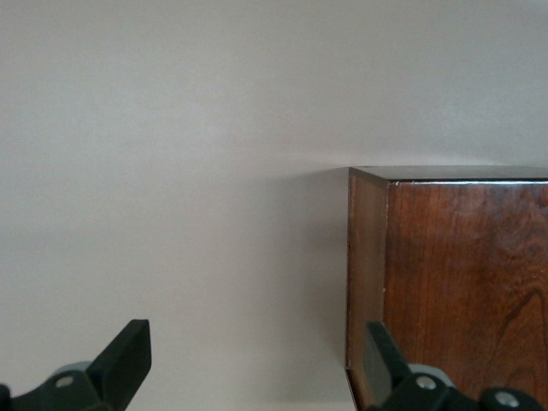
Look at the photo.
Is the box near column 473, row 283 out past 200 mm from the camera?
Yes.
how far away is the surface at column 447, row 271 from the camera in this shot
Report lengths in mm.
369 mm.
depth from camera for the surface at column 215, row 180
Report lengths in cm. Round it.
57 cm.
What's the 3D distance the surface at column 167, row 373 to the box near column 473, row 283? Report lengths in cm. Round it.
51 cm.
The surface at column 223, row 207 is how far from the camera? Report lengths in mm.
581 mm.
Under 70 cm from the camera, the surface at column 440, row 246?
Yes.
